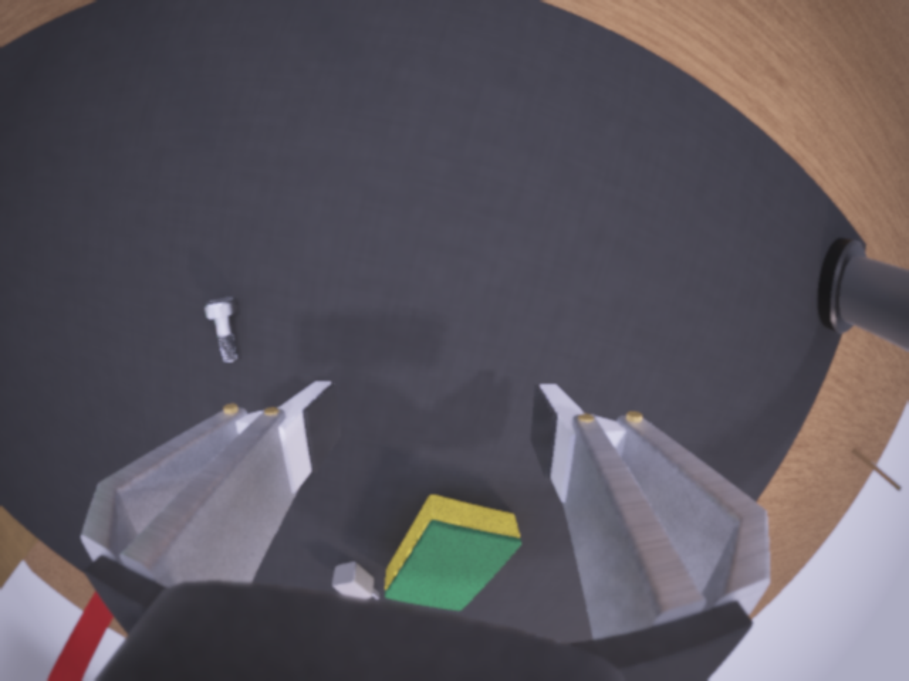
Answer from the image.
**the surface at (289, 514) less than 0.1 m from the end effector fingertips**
No.

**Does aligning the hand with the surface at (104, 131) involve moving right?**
No.

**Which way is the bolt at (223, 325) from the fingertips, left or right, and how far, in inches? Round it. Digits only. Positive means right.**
-5

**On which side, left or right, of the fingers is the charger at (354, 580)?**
left

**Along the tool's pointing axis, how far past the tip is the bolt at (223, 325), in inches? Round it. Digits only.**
2

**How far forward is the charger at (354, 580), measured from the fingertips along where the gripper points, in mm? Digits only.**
73

